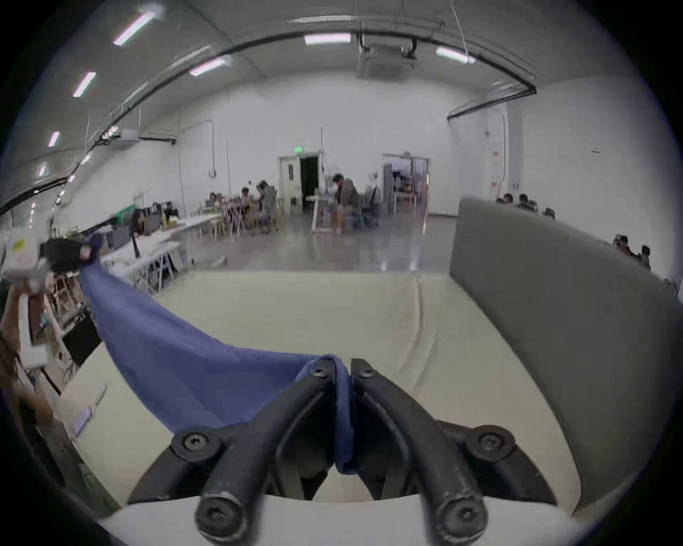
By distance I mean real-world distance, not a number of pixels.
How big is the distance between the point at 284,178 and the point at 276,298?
640.6 centimetres

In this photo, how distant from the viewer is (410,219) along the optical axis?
591.6 centimetres

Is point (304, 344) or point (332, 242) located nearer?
point (304, 344)

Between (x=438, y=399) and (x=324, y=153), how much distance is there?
22.709ft

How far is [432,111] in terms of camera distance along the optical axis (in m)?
4.979

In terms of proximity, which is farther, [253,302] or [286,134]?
[286,134]

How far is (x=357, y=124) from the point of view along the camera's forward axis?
5399 mm

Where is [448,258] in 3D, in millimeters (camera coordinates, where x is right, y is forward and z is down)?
(1687, 2907, -231)

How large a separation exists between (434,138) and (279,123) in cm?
524.8

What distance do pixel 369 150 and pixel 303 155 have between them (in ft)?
7.115

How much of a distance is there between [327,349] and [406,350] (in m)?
0.282

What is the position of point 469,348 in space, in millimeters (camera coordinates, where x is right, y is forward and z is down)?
(482, 629, 285)

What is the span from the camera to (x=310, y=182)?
6.400m

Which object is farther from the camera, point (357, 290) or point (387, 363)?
point (357, 290)

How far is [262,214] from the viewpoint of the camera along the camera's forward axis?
4.181 metres

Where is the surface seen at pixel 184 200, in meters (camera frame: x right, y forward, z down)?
(-6.346, 6.223, -2.950)

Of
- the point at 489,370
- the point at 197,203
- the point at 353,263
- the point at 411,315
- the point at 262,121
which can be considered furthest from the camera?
the point at 197,203

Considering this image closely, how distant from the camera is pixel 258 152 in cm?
572.7

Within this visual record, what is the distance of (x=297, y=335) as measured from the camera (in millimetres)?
749

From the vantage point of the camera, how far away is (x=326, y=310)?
90.7 cm

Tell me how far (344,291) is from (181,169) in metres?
8.970

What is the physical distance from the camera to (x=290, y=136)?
18.178ft

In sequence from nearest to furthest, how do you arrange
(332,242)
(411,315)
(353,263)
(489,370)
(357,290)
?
1. (489,370)
2. (411,315)
3. (357,290)
4. (353,263)
5. (332,242)
